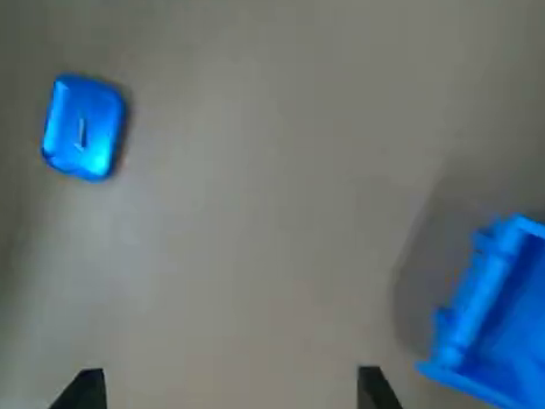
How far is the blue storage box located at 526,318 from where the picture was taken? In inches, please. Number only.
17.6
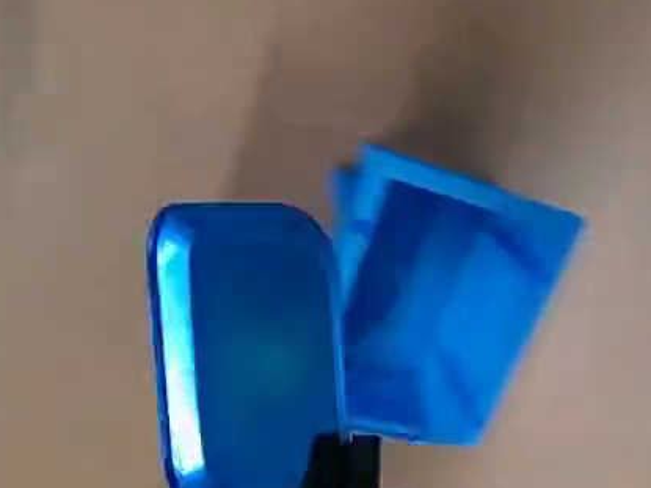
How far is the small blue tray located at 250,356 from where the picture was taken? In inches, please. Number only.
6.3
